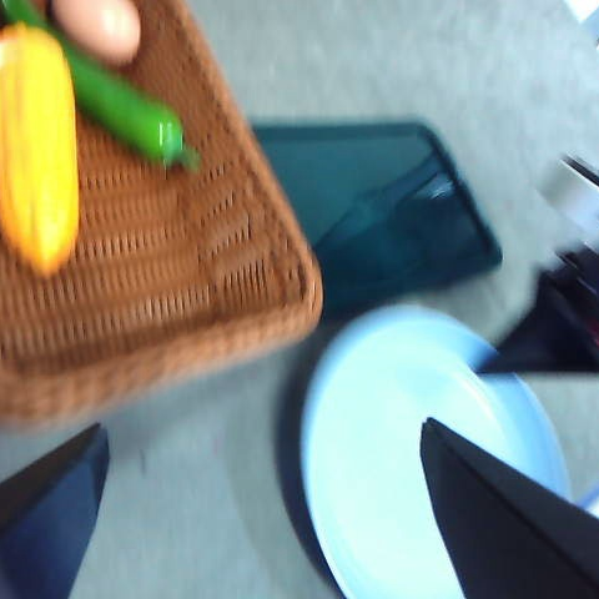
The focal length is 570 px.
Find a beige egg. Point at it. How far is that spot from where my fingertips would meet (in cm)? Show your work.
Where the fingertips would meet: at (271, 436), depth ≈ 12.3 cm
Beige egg: at (97, 23), depth ≈ 36.2 cm
Forward = object depth - fingertip depth = 36.2 - 12.3 = 23.9 cm
Right of the fingertips ≈ -10.8 cm
Down from the fingertips ≈ -20.6 cm
Total distance = sqrt(forward^2 + right^2 + down^2) = sqrt(23.9^2 + (-10.8)^2 + (-20.6)^2) = 33.3 cm
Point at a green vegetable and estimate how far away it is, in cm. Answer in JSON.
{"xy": [121, 105], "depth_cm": 34.6}
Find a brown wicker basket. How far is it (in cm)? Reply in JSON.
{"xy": [171, 287], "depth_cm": 34.4}
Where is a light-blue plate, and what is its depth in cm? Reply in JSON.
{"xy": [377, 437], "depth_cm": 37.8}
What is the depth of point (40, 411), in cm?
23.3
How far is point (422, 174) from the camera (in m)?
0.534
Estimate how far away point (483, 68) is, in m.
0.696
